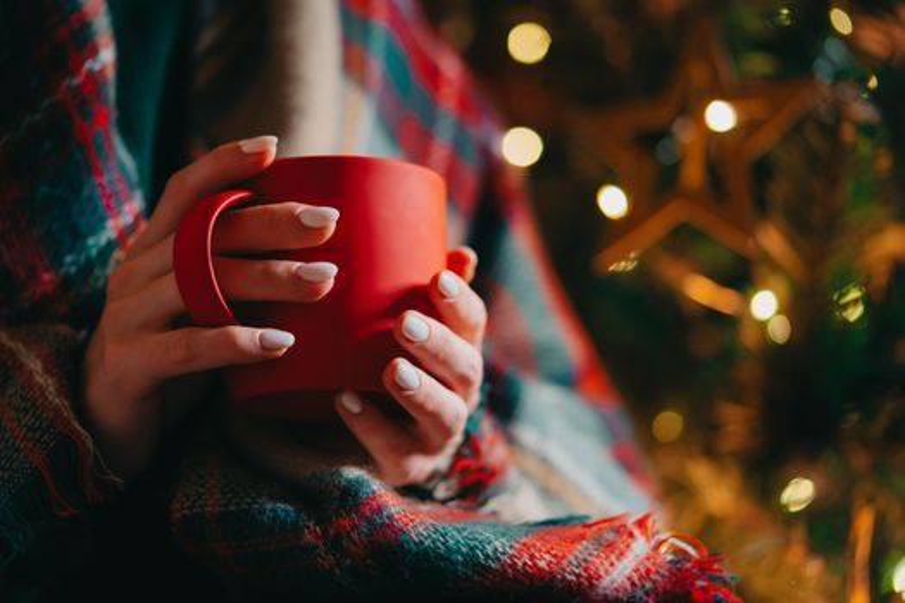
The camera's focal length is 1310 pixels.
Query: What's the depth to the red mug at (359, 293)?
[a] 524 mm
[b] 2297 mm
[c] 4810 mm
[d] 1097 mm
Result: [a]
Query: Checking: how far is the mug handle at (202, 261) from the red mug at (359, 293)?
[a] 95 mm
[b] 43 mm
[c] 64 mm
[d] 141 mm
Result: [c]
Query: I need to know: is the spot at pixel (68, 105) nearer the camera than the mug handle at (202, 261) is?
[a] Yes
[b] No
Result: [b]
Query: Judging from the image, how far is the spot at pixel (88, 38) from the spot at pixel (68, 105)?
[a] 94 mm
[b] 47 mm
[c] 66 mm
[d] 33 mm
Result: [d]
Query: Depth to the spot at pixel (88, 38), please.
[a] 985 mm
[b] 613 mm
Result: [b]
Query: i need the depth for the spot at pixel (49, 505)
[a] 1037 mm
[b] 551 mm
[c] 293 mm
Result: [b]
